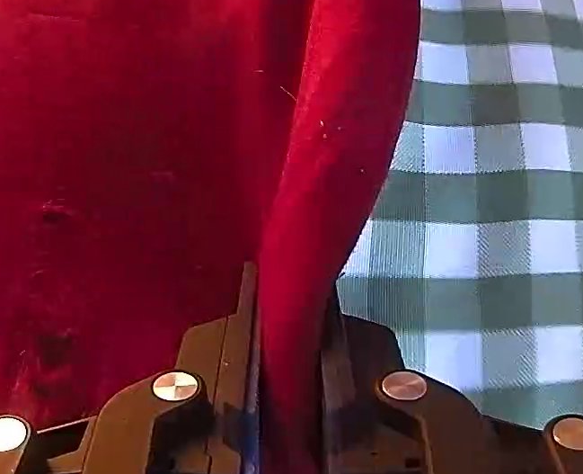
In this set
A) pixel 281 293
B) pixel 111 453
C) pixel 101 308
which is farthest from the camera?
pixel 101 308

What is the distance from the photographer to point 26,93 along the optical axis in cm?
14.3

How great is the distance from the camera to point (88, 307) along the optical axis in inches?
5.13

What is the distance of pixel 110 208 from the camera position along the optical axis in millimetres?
138

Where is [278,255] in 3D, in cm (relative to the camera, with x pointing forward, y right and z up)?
(9.7, -0.2, -0.3)

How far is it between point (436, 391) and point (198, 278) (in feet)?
0.232

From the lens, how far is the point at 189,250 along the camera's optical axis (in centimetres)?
13.5

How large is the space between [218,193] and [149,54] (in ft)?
0.154

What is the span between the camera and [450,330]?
0.440 ft

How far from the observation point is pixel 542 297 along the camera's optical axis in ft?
0.445

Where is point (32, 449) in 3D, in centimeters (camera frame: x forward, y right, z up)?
(6.9, -3.6, -3.1)

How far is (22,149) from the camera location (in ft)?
0.459

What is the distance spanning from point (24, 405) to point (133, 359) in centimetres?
3.1

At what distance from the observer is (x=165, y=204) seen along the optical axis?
0.139 m

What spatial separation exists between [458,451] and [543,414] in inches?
2.89

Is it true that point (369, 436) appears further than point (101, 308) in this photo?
No

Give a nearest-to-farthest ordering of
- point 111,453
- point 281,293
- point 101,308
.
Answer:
point 111,453 → point 281,293 → point 101,308

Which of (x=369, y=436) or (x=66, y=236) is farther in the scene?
(x=66, y=236)

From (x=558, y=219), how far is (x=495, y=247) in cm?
2.1

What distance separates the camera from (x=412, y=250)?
14.1cm

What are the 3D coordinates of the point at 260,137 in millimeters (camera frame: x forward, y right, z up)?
(138, -8, 25)

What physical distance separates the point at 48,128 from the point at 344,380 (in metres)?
0.107

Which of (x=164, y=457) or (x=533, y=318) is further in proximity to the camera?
(x=533, y=318)
